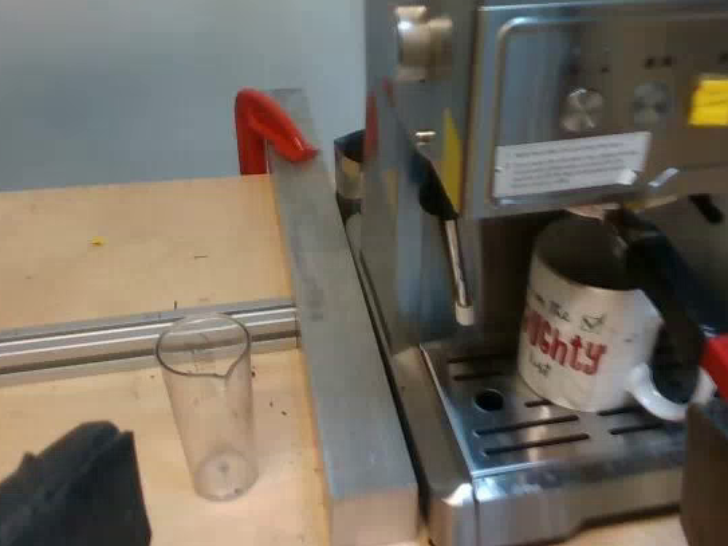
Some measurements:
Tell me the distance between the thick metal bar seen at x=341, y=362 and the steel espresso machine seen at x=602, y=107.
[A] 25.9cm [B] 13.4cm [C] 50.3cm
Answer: A
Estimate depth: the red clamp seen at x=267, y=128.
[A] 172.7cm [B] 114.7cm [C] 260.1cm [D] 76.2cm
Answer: D
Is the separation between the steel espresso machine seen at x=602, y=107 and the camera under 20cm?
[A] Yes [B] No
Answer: B
